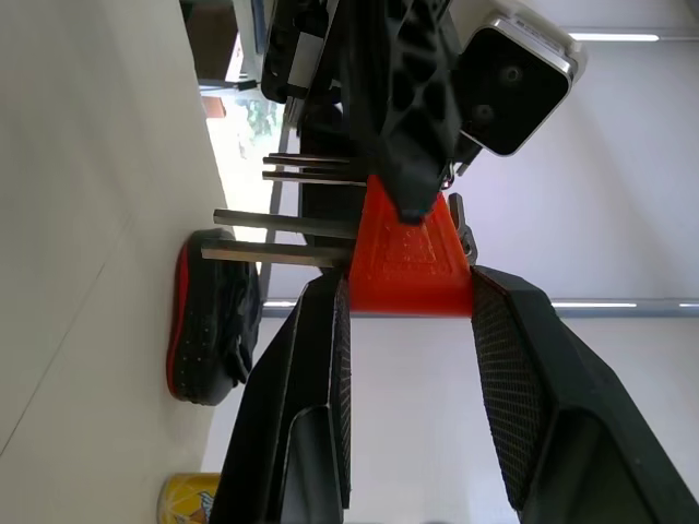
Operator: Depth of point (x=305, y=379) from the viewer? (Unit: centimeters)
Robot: roughly 6.2 centimeters
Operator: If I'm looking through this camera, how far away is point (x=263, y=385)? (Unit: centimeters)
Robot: roughly 6.4 centimeters
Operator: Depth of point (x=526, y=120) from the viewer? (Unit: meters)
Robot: roughly 0.143 meters
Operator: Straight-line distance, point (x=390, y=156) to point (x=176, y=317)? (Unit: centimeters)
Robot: roughly 43.2 centimeters
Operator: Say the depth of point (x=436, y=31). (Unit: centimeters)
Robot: roughly 8.8 centimeters
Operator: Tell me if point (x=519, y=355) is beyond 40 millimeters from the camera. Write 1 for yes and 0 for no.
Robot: 1
